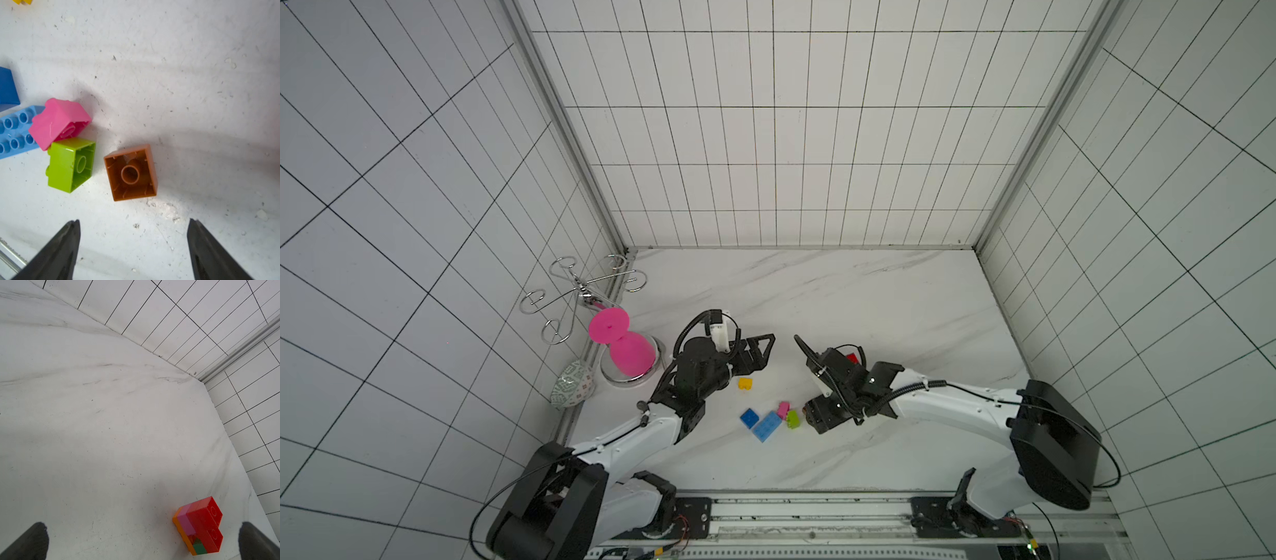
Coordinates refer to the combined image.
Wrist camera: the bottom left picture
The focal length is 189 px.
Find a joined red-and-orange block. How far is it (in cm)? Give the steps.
Position in the image: (201, 525)
Opposite edges: (182, 538), (221, 517)
Span in pixels = sqrt((221 - 182)^2 + (538 - 517)^2) = 44 px
Real span: about 7.0 cm
Depth = focal length * real span / span in pixels = 189 * 7.0 / 44 = 30.1 cm
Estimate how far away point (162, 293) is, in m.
0.48
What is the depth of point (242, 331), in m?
0.68
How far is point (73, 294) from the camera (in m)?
0.42
